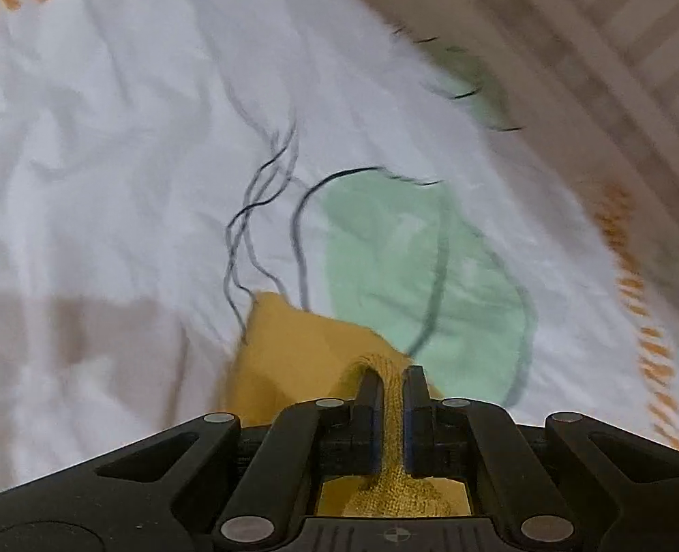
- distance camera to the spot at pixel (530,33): 88.2 cm.
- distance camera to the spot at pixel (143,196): 24.4 cm.
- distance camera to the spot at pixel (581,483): 7.2 cm.
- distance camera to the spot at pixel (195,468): 7.8 cm.
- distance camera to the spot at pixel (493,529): 6.0 cm.
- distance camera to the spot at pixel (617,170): 94.9 cm.
